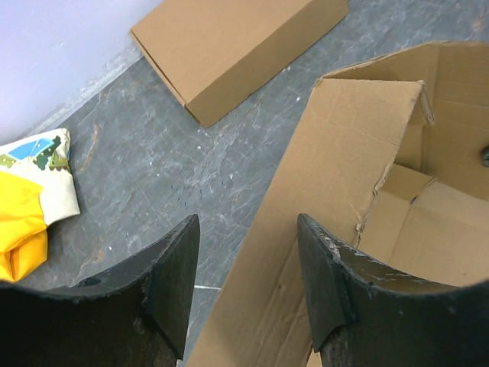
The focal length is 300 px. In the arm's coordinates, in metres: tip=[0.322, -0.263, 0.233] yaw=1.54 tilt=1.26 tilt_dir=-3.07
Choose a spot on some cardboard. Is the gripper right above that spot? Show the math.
Cardboard: at (380, 162)
Where the gripper would land: (253, 228)
Offset right in the image ≈ 0.068 m
Offset up in the image ≈ 0.024 m
Image right, in the arm's axes = (cos(yaw), sin(yaw)) = (cos(1.54), sin(1.54)) = (0.031, 1.000)
Image up, in the arm's axes = (-sin(yaw), cos(yaw)) = (-1.000, 0.031)
Move = offset right × image right + offset up × image up = 0.068 × (0.031, 1.000) + 0.024 × (-1.000, 0.031) = (-0.022, 0.069) m
Target = tip + move = (0.322, -0.263) + (-0.022, 0.069) = (0.300, -0.194) m
Length of the move = √((-0.022)² + 0.069²) = 0.072 m
Lined up (within 0.02 m)? 0.072 ≥ 0.02, so no
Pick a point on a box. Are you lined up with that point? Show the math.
Box: at (212, 50)
Where the gripper would land: (253, 228)
Offset right in the image ≈ -0.084 m
Offset up in the image ≈ 0.265 m
Image right, in the arm's axes = (cos(yaw), sin(yaw)) = (cos(1.54), sin(1.54)) = (0.031, 1.000)
Image up, in the arm's axes = (-sin(yaw), cos(yaw)) = (-1.000, 0.031)
Move = offset right × image right + offset up × image up = -0.084 × (0.031, 1.000) + 0.265 × (-1.000, 0.031) = (-0.268, -0.076) m
Target = tip + move = (0.322, -0.263) + (-0.268, -0.076) = (0.054, -0.339) m
Length of the move = √((-0.268)² + (-0.076)²) = 0.279 m
Lined up (within 0.02 m)? 0.279 ≥ 0.02, so no
